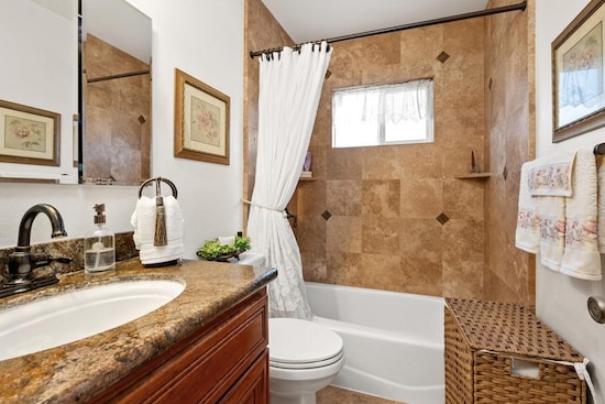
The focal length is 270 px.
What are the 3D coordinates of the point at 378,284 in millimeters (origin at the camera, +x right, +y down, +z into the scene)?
(704, 747, 2496)

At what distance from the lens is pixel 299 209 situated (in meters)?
2.76

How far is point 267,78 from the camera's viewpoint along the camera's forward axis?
1.94 meters

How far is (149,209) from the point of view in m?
1.03

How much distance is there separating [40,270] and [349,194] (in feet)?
6.98

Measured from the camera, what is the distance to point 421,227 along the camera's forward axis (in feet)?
7.72

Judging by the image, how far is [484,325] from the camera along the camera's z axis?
1.23 m

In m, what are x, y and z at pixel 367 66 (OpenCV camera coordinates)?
(0.61, -1.26, 2.49)

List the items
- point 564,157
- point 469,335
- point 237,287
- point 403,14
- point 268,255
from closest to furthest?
point 237,287, point 564,157, point 469,335, point 268,255, point 403,14

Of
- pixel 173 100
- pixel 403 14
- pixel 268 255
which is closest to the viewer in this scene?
pixel 173 100

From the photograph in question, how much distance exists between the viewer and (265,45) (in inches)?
85.0

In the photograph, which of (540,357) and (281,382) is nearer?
(540,357)

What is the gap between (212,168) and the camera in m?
1.67

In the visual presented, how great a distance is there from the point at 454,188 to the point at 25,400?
2.52 meters

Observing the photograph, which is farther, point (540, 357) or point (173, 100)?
point (173, 100)

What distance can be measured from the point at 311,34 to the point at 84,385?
9.42 ft

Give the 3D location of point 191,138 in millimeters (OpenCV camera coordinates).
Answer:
(-584, -343, 1479)

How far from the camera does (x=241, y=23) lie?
6.24 feet

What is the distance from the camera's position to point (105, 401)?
0.45 meters

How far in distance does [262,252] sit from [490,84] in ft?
6.94

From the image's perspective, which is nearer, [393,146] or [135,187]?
[135,187]

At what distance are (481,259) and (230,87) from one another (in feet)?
7.64

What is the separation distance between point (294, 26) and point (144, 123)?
184 centimetres
